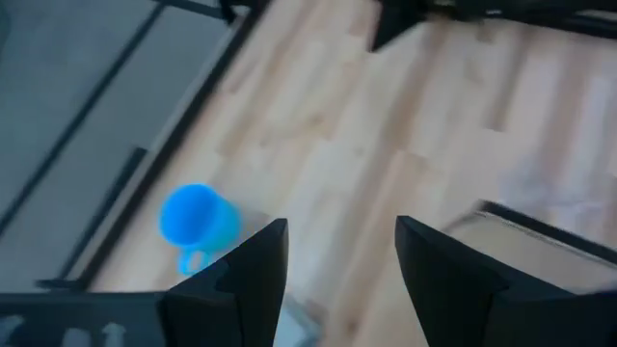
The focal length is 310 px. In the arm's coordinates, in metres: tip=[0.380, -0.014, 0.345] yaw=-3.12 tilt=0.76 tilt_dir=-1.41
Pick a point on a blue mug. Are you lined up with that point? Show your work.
Blue mug: pixel (199, 217)
Spot straight below the gripper: (353, 289)
Error right in the picture: about -0.232 m
Error up in the picture: about 0.107 m
Picture right, in the arm's axes = (cos(yaw), sin(yaw)) = (cos(-3.12), sin(-3.12)) = (-1.000, -0.022)
Picture up, in the arm's axes = (-sin(yaw), cos(yaw)) = (0.022, -1.000)
Move = error right * picture right + error up * picture up = -0.232 * (-1.000, -0.022) + 0.107 * (0.022, -1.000) = (0.234, -0.102) m
New position = tip + move = (0.380, -0.014) + (0.234, -0.102) = (0.614, -0.116) m
Length of the move = sqrt(0.234^2 + (-0.102)^2) = 0.255 m
Lined up (within 0.02 m)? 0.255 >= 0.02, so no
